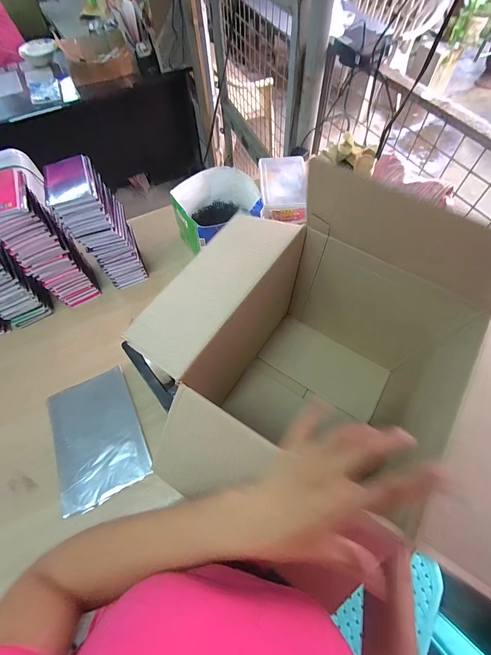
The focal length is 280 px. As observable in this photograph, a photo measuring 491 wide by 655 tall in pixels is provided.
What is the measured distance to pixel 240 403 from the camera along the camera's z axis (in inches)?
24.43

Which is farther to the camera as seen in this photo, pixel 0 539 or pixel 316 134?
pixel 316 134

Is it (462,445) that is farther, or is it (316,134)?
(316,134)

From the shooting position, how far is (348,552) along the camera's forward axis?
240mm

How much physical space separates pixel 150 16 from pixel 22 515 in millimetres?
2560

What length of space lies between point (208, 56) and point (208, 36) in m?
0.088

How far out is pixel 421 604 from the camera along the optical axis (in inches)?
27.11

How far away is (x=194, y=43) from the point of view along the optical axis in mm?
1728

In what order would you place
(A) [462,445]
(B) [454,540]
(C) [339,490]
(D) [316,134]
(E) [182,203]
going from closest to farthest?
(C) [339,490] → (B) [454,540] → (A) [462,445] → (E) [182,203] → (D) [316,134]

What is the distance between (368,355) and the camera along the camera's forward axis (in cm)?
65.1

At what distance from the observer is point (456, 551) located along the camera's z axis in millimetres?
263

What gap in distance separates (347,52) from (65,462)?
126.7 centimetres

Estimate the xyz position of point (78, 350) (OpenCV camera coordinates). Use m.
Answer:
(-0.476, 0.066, 0.788)

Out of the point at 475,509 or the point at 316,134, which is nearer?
the point at 475,509

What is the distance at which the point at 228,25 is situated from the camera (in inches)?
58.18

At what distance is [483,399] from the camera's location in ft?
1.062

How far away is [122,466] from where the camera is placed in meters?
0.591

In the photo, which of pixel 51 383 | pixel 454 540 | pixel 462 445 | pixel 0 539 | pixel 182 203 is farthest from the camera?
pixel 182 203

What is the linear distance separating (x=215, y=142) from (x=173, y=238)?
1.863 meters

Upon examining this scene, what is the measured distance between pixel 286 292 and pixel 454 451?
393mm

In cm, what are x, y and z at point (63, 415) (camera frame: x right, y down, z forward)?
(-42.7, 20.6, 65.1)

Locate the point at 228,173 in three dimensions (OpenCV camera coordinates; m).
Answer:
(-0.053, -0.474, 0.853)

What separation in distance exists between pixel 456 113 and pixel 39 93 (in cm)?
256.2
